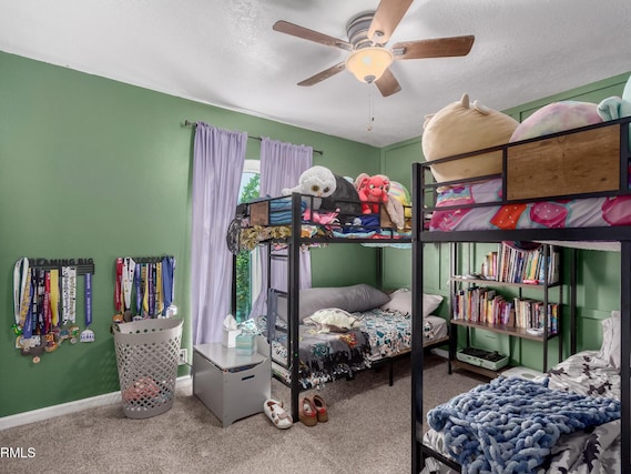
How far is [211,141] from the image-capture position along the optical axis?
325 centimetres

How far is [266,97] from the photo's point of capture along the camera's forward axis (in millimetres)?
3177

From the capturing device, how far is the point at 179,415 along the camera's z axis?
256cm

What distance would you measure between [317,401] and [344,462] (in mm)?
618

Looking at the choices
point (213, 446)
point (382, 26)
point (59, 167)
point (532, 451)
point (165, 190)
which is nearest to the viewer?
point (532, 451)

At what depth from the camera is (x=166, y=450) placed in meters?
2.15

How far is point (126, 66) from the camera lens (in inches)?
104

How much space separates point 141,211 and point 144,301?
2.48 ft

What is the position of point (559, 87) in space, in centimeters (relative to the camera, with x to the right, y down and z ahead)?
(210, -129, 304)

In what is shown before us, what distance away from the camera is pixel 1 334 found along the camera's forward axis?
241 centimetres

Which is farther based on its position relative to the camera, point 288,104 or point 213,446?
point 288,104

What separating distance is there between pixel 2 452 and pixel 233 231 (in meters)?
2.07

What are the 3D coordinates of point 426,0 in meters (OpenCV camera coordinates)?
(0.61, -1.30, 1.92)

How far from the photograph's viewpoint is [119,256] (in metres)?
2.84

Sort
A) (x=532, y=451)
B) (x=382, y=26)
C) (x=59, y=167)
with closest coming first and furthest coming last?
(x=532, y=451) → (x=382, y=26) → (x=59, y=167)

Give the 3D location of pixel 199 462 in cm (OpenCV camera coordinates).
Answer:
(-68, 132, 204)

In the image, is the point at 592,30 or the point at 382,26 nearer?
the point at 382,26

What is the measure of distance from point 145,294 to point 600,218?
9.71 ft

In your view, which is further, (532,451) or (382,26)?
(382,26)

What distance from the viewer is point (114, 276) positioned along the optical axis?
2.81 meters

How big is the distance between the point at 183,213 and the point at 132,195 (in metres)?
0.44

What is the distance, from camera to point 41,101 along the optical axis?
2534mm

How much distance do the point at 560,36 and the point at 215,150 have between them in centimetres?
275
